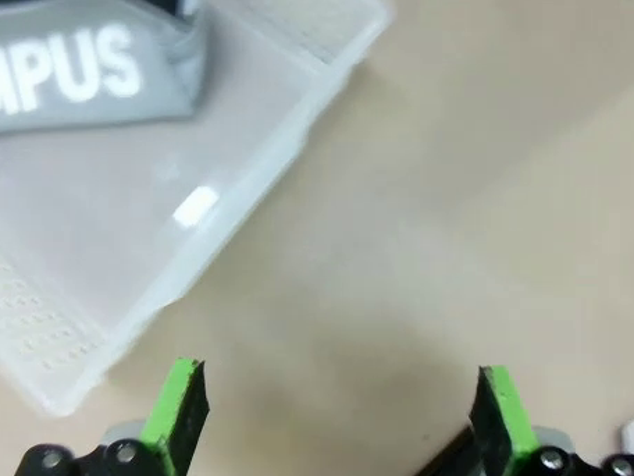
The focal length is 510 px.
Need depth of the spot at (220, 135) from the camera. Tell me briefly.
Relative to the camera, the spot at (220, 135) sits at a depth of 240 millimetres.

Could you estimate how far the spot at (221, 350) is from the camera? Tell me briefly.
Along the camera's viewing axis, the spot at (221, 350) is 240 millimetres out.

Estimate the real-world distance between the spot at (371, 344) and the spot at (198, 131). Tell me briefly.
The distance from the spot at (371, 344) to the spot at (198, 131) is 132 millimetres.

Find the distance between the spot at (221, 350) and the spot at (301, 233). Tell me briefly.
Taking depth into account, the spot at (221, 350) and the spot at (301, 233) are 69 millimetres apart.

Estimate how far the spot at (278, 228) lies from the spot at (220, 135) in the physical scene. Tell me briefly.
A string stretched from the spot at (220, 135) to the spot at (278, 228) would measure 54 millimetres.

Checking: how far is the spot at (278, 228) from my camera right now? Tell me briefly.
The distance from the camera to the spot at (278, 228) is 244 millimetres.

